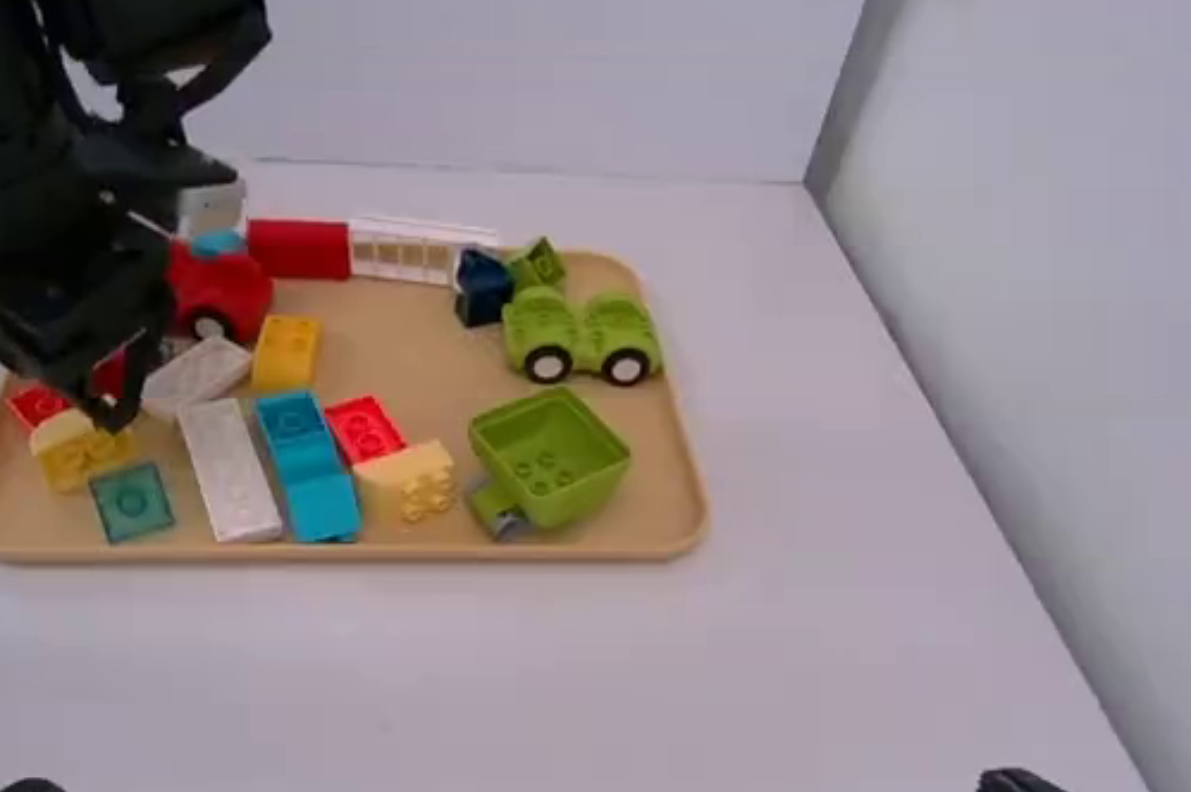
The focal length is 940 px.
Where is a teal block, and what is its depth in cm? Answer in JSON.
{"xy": [130, 497], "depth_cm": 46.4}
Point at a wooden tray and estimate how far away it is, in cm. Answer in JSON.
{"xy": [397, 344], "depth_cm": 58.3}
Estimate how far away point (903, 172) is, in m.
0.685
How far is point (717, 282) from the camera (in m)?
0.674
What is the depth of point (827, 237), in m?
0.736
